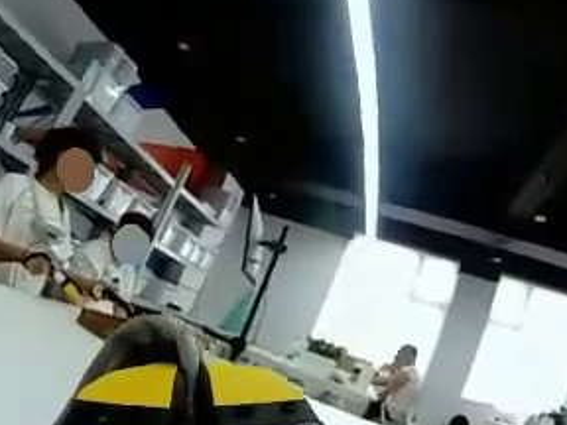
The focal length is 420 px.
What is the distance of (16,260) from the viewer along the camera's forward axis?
1.14 meters

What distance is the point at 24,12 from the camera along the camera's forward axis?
2.21 meters

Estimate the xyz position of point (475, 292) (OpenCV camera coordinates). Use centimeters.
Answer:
(282.7, 116.4, 551.8)

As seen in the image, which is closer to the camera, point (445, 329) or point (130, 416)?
point (130, 416)

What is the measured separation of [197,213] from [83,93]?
7.198 feet

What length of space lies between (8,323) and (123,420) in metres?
0.83

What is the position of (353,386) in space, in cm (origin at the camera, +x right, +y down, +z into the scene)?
(61.2, 137.8, 310.9)

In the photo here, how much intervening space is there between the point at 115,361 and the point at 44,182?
1572 millimetres

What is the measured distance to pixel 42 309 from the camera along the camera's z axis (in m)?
1.00

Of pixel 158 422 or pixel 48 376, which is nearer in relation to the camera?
pixel 158 422

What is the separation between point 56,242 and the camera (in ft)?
4.64

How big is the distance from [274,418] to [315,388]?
10.169 feet

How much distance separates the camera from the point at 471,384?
503.3 cm

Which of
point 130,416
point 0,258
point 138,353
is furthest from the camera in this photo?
point 0,258

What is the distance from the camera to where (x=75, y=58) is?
2.53m

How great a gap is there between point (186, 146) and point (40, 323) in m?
4.01

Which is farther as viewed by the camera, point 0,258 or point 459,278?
point 459,278

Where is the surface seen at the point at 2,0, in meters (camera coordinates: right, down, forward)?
(-1.783, -1.402, 2.014)

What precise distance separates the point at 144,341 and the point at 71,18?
3.33m

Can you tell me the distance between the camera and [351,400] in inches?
115.29

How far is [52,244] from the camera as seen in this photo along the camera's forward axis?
4.603ft

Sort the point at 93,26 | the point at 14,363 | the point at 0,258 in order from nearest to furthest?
the point at 14,363 → the point at 0,258 → the point at 93,26

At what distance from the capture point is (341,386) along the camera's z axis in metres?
2.90
